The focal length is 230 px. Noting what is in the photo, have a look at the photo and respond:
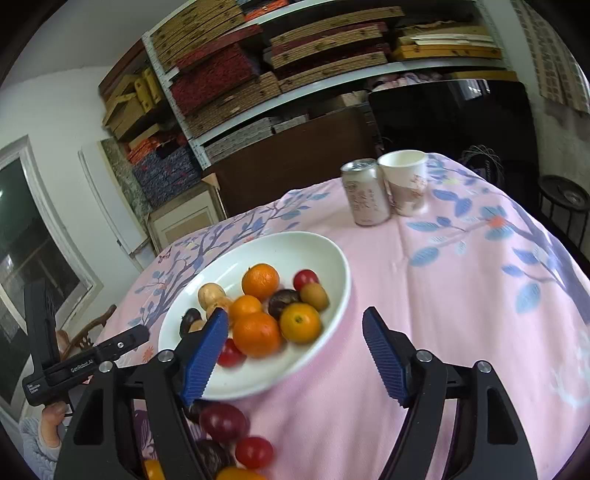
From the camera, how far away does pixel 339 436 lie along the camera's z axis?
0.409 ft

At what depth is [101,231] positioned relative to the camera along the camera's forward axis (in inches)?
40.33

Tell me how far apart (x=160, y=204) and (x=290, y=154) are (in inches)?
39.70

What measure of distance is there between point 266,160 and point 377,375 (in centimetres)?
108.4

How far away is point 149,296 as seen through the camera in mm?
443

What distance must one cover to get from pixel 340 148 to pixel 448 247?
0.893 meters

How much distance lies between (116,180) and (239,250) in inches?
57.22

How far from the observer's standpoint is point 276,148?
1.026 metres

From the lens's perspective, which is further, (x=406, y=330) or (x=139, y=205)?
(x=139, y=205)

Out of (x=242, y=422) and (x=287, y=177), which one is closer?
(x=242, y=422)

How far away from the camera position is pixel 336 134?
946 mm

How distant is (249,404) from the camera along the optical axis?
0.173m

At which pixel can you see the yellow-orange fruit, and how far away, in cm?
(299, 322), 18.5 cm

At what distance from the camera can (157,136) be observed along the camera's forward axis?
4.036 ft

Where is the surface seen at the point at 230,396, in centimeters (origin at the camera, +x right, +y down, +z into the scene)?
(-5.2, 11.5, 14.9)

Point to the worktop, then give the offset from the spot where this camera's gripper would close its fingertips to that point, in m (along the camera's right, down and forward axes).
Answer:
(461,295), offset (0.151, 0.004, 0.037)

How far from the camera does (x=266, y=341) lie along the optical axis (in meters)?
0.188

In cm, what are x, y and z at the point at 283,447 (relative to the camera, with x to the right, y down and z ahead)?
(-1.0, 15.4, 13.0)

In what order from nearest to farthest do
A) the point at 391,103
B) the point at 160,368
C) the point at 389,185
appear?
the point at 160,368 < the point at 389,185 < the point at 391,103
